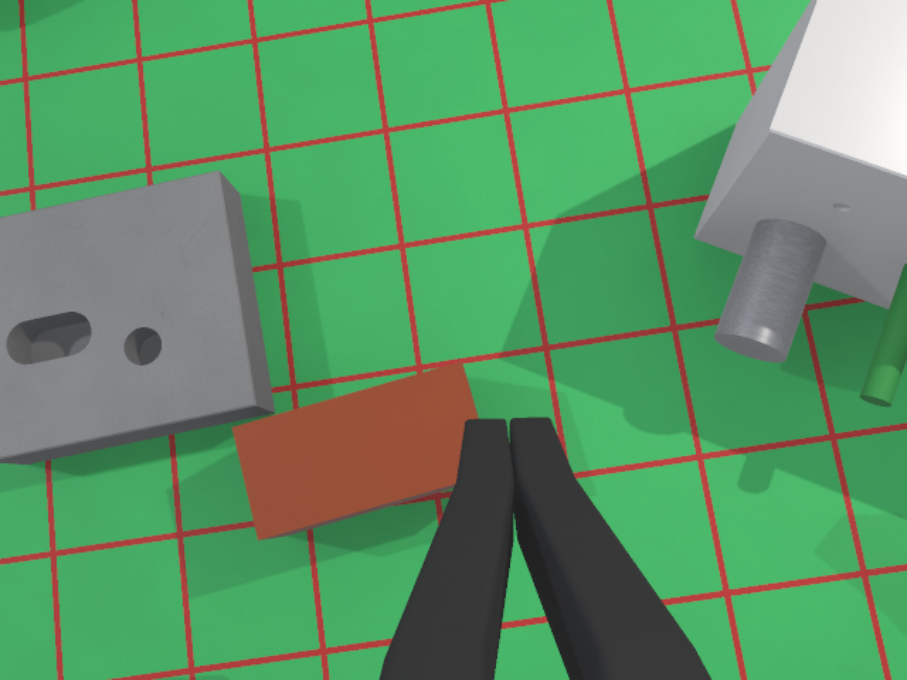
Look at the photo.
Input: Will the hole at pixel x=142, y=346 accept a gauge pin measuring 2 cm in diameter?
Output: No.
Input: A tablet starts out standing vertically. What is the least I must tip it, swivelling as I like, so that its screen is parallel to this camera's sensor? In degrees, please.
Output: 79°.
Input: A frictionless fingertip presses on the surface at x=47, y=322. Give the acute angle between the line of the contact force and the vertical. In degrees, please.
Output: 87°.
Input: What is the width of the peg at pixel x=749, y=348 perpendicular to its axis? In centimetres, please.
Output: 2 cm.
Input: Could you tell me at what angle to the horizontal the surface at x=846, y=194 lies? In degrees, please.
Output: 89°.
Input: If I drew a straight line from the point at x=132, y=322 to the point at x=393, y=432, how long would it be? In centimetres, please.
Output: 9 cm.
